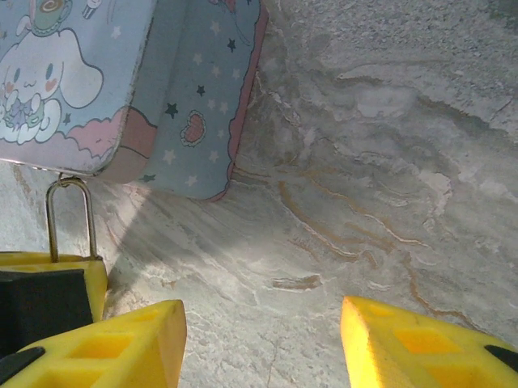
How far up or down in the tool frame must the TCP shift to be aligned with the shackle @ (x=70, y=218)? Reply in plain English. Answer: Shift 5.1 centimetres down.
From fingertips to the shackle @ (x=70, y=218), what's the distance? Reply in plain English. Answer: Roughly 21.5 centimetres.
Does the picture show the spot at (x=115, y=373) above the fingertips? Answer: No.
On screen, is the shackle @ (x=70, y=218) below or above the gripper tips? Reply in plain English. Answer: In the image, the shackle @ (x=70, y=218) is above the gripper tips.
